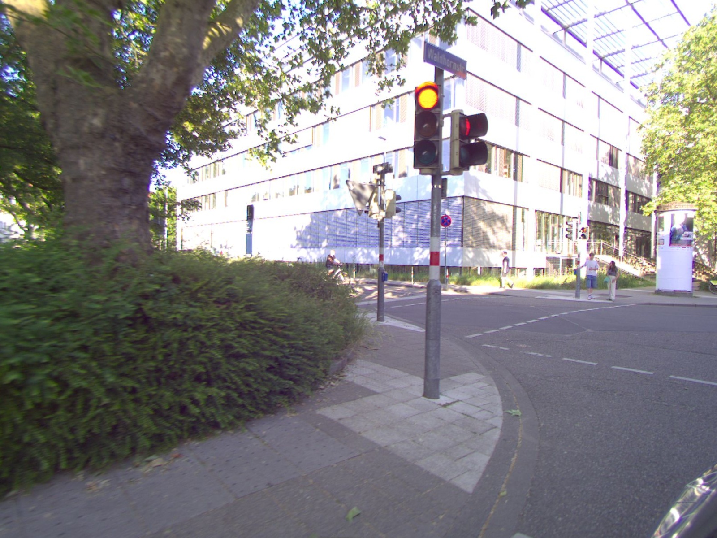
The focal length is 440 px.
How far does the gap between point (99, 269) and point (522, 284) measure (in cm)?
2167

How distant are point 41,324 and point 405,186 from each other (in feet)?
96.6

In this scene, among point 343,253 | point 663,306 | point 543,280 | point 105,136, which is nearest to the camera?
point 105,136

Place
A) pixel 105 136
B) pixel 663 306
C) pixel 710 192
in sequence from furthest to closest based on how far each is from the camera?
1. pixel 710 192
2. pixel 663 306
3. pixel 105 136

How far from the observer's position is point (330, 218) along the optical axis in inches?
1481

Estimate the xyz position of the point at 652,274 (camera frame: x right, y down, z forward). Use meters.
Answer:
(19.54, 0.32, 30.31)

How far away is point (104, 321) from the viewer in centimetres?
293

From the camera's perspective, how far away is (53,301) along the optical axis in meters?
2.84

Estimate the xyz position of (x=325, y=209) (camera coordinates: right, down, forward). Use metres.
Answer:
(-2.87, -4.90, 38.14)

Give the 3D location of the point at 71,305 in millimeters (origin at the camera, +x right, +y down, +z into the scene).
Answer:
(-1846, 228, 2804)

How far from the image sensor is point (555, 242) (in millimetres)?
35134

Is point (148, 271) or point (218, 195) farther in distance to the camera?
point (218, 195)

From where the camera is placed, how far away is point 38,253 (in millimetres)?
3365

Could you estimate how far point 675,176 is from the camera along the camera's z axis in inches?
1130

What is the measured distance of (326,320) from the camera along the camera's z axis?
5306 mm

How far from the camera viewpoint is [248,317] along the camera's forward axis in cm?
359

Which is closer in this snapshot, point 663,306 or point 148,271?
point 148,271

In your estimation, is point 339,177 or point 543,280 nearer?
point 543,280

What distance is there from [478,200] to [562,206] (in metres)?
11.9

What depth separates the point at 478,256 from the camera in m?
28.7

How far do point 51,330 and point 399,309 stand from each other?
10.3 meters

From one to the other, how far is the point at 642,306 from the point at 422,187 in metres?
17.6

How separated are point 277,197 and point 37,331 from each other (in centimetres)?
4181
